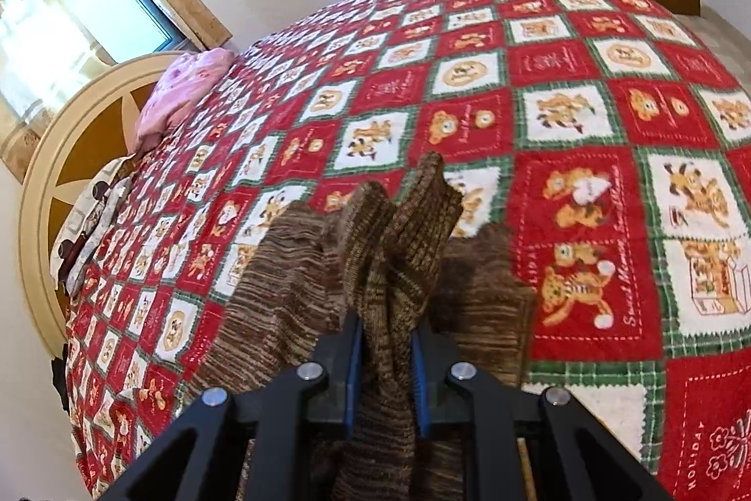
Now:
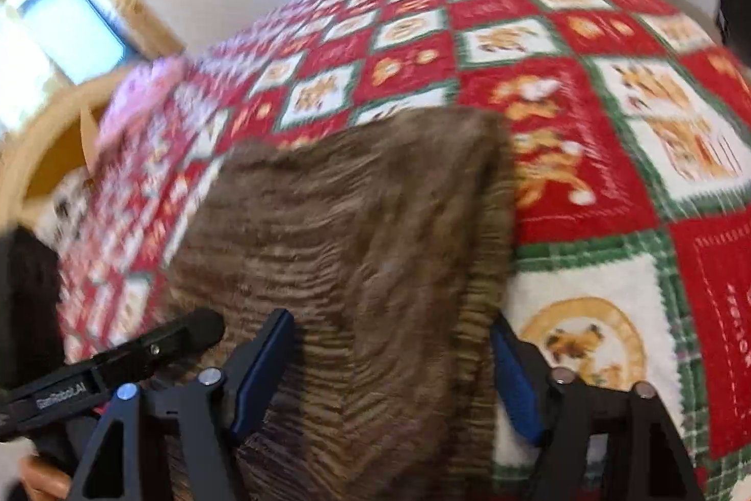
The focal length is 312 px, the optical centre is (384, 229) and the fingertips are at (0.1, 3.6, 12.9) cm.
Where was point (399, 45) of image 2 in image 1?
[456, 96]
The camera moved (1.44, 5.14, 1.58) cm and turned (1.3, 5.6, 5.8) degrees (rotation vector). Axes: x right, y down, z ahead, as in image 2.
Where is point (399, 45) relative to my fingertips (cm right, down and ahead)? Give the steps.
Same point in image 1: (456, 96)
Lens distortion: too large to triangulate
Estimated depth ≈ 26.1 cm
Right of the camera ≈ 1.4 cm
Down from the camera ≈ -17.7 cm
Offset = (right, down, depth) - fingertips = (1.4, -17.7, 26.1) - (0.1, 3.6, 12.9) = (1.3, -21.3, 13.2) cm
Is that point where the fingertips would close? no
